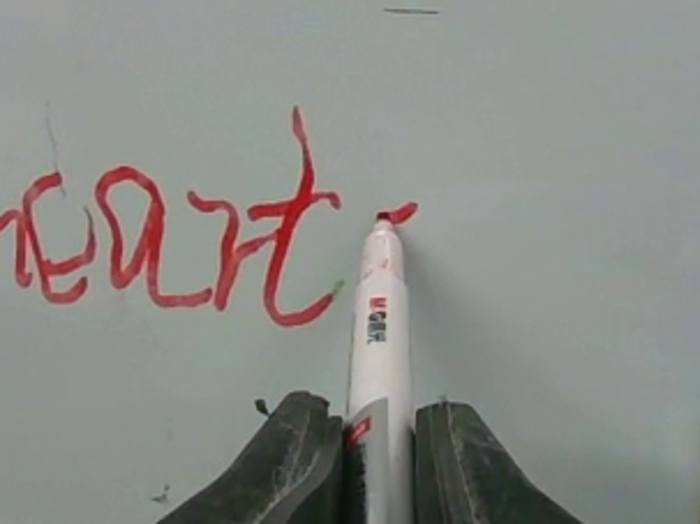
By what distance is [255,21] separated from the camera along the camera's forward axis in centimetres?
20.9

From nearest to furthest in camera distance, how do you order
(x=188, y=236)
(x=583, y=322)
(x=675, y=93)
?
(x=675, y=93)
(x=583, y=322)
(x=188, y=236)

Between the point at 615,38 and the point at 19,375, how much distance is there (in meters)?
0.171

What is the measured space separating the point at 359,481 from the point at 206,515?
3.5 centimetres

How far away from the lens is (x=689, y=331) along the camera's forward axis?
20.0cm

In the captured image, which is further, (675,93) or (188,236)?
(188,236)

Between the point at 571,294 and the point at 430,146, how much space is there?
0.138ft

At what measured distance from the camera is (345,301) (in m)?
0.224

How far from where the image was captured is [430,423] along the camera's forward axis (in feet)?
0.404

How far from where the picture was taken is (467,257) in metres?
0.211

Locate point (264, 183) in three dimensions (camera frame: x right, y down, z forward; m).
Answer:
(-0.018, -0.017, 0.221)

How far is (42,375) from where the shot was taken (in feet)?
0.854

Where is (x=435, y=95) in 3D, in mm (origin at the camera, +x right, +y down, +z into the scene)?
(17, -33, 201)

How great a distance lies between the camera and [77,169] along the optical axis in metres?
0.235

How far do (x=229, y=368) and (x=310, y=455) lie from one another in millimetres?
132

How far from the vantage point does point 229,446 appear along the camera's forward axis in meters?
0.249

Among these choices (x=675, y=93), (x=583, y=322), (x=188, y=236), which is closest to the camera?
(x=675, y=93)

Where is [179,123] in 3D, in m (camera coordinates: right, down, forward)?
(-0.037, -0.030, 0.223)

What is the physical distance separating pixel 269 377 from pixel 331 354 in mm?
18

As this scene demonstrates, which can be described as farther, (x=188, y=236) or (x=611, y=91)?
(x=188, y=236)

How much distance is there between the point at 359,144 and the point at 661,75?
0.062m

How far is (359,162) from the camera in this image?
211mm
